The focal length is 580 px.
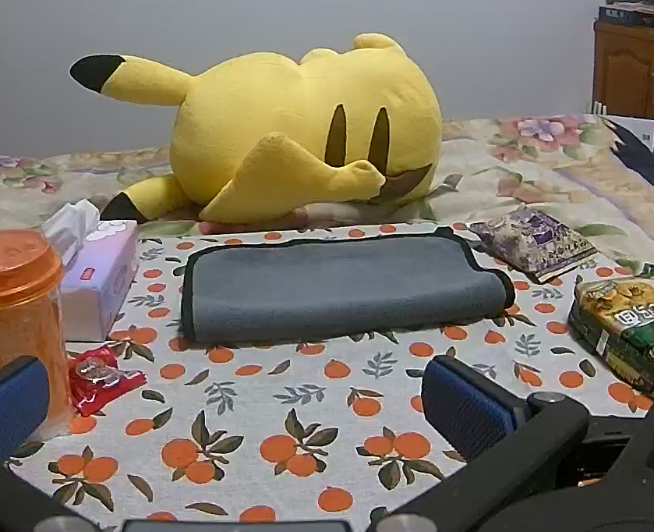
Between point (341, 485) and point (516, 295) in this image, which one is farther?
point (516, 295)

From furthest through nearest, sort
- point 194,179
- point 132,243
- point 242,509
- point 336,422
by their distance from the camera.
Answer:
point 194,179 → point 132,243 → point 336,422 → point 242,509

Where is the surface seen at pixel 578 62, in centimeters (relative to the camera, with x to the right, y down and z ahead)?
(96.6, -73.2, 193.1)

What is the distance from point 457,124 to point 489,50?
865 millimetres

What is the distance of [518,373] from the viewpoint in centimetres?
45.0

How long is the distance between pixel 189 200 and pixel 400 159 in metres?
0.32

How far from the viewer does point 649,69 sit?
1.62m

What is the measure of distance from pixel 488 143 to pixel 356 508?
3.037ft

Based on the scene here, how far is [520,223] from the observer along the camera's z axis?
659 millimetres

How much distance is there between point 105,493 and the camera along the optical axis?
0.33m

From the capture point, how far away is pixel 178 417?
401 millimetres

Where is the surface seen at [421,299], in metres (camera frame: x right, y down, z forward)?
(0.086, 0.030, 0.522)

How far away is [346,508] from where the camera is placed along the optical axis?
0.33 metres

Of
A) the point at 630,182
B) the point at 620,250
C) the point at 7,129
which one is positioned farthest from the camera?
the point at 7,129

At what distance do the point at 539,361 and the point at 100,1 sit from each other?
167.1cm

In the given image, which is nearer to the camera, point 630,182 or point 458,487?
point 458,487

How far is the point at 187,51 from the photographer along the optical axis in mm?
1697

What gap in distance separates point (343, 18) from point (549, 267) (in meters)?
1.39

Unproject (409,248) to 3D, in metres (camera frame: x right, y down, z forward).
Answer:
(0.094, -0.019, 0.652)

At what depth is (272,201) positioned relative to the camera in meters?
0.73

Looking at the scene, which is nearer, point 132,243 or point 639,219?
point 132,243

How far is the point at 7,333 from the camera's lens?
1.034ft

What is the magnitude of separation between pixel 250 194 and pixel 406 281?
0.821 ft
